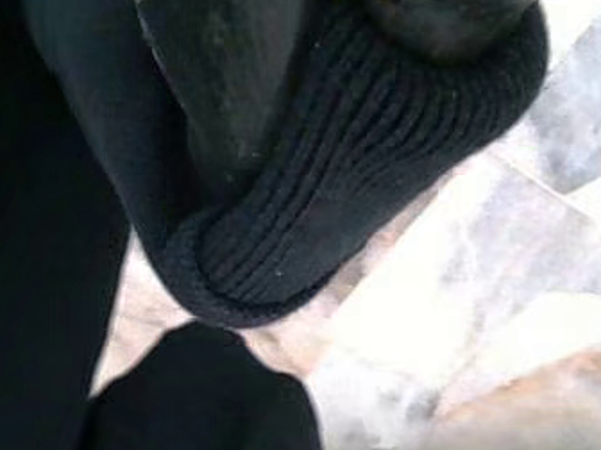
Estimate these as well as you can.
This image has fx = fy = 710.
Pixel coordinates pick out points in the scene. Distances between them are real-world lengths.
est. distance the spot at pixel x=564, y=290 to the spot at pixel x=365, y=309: 26.7 cm
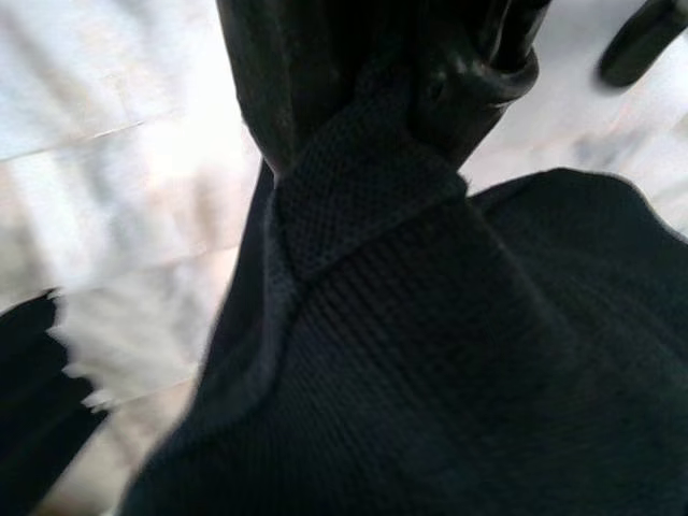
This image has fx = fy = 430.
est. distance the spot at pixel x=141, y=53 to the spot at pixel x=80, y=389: 65.0 cm
